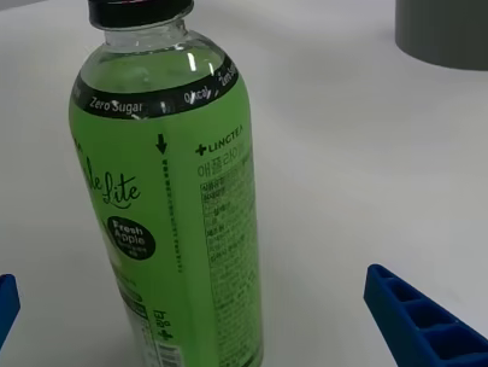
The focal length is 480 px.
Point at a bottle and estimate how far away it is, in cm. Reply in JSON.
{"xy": [162, 135], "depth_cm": 14.0}
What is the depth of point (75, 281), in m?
0.297
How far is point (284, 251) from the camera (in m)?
0.302
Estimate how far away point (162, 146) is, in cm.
14.1
